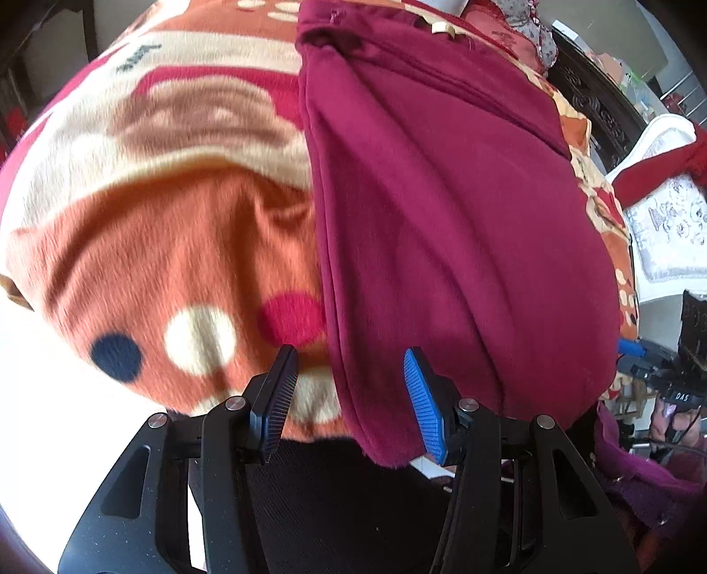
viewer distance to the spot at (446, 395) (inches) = 3.3
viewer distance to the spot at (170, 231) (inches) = 4.1
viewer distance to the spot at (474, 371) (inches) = 5.3
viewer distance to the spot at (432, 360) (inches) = 5.2
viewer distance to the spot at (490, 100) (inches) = 8.7
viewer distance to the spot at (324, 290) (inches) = 4.8
